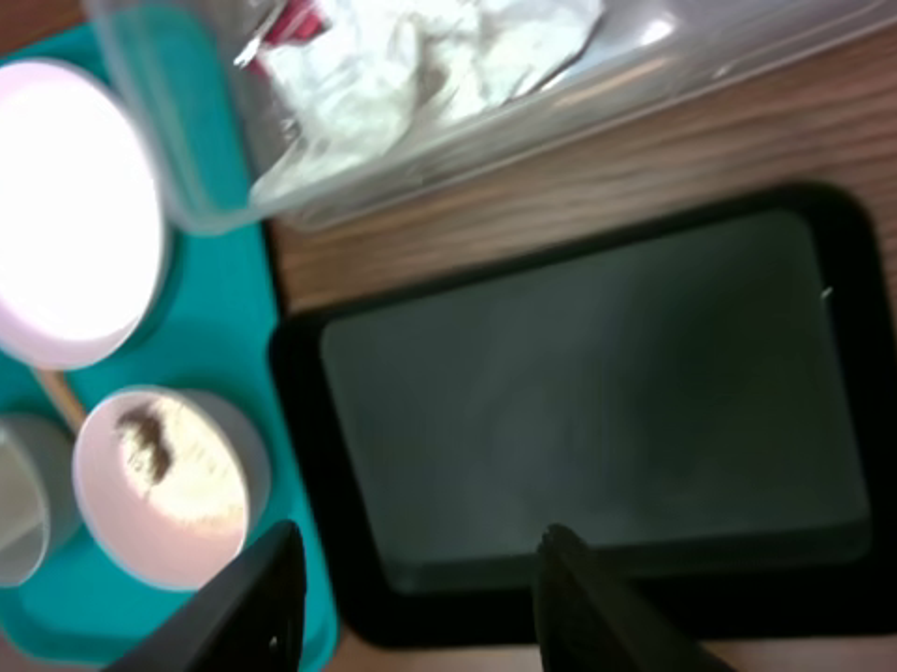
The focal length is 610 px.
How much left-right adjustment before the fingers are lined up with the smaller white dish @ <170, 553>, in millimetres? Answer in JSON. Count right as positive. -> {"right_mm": -150}
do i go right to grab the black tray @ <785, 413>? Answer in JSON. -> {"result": true}
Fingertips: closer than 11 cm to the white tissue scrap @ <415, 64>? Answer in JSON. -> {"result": false}
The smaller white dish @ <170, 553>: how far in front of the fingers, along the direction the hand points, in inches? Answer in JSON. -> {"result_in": 8.0}
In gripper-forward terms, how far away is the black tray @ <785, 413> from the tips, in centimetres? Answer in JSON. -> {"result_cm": 16.3}
